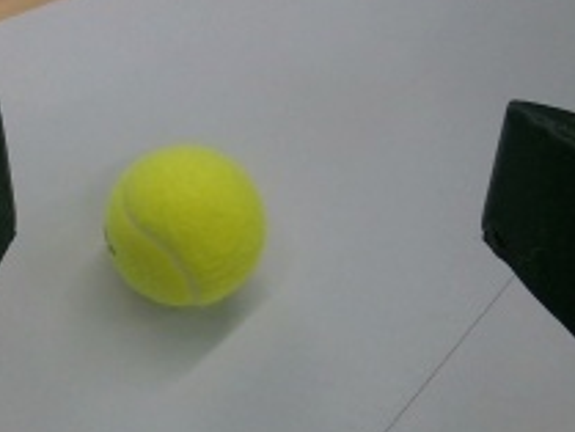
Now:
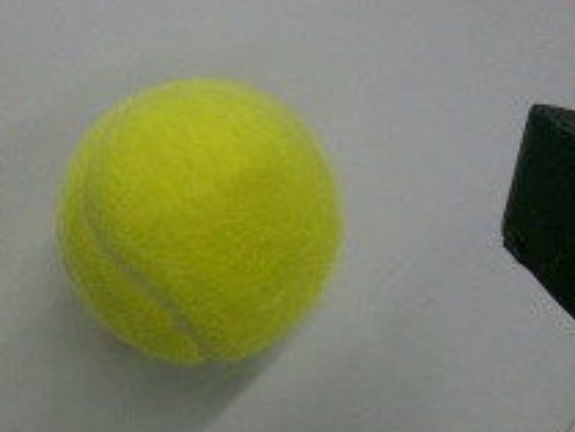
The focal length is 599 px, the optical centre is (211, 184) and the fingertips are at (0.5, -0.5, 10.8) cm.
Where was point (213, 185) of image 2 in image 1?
[194, 186]
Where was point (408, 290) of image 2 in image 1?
[327, 284]
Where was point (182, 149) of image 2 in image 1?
[176, 170]
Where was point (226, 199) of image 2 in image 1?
[202, 193]
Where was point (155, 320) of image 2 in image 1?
[161, 261]
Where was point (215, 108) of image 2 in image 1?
[192, 154]
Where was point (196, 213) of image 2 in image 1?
[185, 199]
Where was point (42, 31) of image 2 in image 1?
[75, 144]
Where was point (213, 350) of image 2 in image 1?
[196, 283]
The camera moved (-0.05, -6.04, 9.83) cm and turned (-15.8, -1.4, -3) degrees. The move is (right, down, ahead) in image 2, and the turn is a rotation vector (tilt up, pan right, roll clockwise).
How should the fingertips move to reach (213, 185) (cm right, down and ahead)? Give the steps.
In image 1: (194, 186)
Lens distortion: small
With the camera's turn undone = (194, 186) rotated by (15.8, 1.4, 3) degrees = (213, 16)
Shift in y = 16 - 185 = -169 px
Pixels from centre = 16 - 184 = -168 px
Depth = (focal length * move down - pixels from centre * move ahead) / shift = (599 * (-6.04) - (-168) * 9.83) / (-169) = (-3617.96 - (-1651.44)) / (-169) = -1966.52 / (-169) = 11.6 cm
Right of the camera = (x - centre x) * depth / focal length = (213 - 211) * 11.6 / 599 = 0.0 cm
Down from the camera = (y - centre y) * depth / focal length = (185 - 184) * 11.6 / 599 = 0.0 cm
Offset = (right, down, depth) - fingertips = (0.0, 0.0, 11.6) - (0.5, -0.5, 10.8) = (-0.5, 0.5, 0.8) cm
Between the fingers? maybe
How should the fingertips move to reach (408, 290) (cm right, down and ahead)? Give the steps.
In image 1: (327, 284)
Lens distortion: small
With the camera's turn undone = (327, 284) rotated by (15.8, 1.4, 3) degrees = (340, 124)
Shift in y = 124 - 290 = -166 px
Pixels from centre = 124 - 184 = -60 px
Depth = (focal length * move down - pixels from centre * move ahead) / shift = (599 * (-6.04) - (-60) * 9.83) / (-166) = (-3617.96 - (-589.8)) / (-166) = -3028.16 / (-166) = 18.2 cm
Right of the camera = (x - centre x) * depth / focal length = (408 - 211) * 18.2 / 599 = 6.0 cm
Down from the camera = (y - centre y) * depth / focal length = (290 - 184) * 18.2 / 599 = 3.2 cm
Offset = (right, down, depth) - fingertips = (6.0, 3.2, 18.2) - (0.5, -0.5, 10.8) = (5.5, 3.7, 7.4) cm
Between the fingers? no
